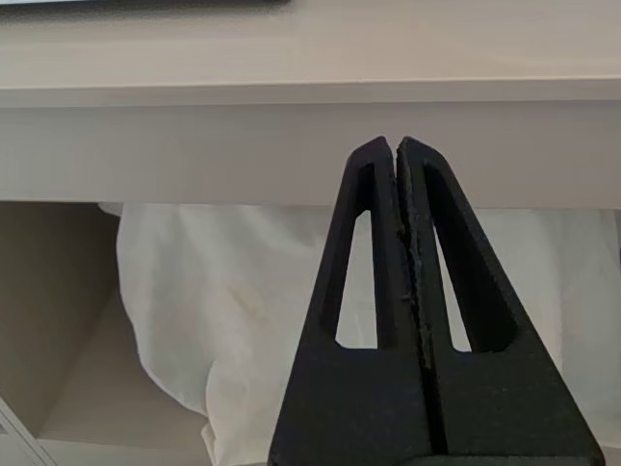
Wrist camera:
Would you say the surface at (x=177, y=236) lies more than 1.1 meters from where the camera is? no
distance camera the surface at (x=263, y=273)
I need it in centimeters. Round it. 63 centimeters
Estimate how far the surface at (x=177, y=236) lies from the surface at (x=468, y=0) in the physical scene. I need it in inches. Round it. 14 inches
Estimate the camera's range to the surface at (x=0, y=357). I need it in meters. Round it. 0.72 meters
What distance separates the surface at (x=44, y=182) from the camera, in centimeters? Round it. 46 centimeters
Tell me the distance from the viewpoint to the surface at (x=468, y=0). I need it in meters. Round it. 0.40 meters
